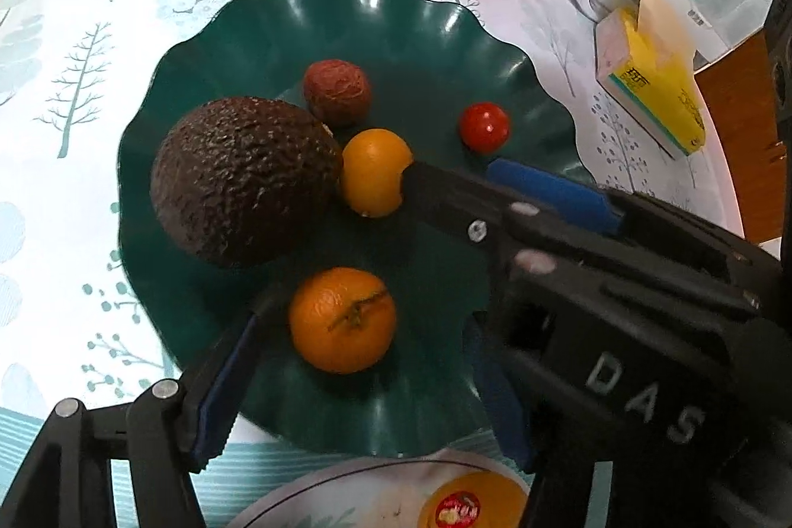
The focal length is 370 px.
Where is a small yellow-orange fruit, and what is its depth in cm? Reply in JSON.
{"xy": [375, 170], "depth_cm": 13.8}
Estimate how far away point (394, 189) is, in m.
0.141
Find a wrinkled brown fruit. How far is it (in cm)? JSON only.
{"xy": [338, 92], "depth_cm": 14.7}
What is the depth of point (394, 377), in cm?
14.6
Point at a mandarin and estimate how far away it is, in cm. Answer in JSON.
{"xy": [343, 320], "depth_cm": 11.8}
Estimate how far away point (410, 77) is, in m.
0.189
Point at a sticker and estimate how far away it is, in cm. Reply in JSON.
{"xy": [470, 520], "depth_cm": 10.5}
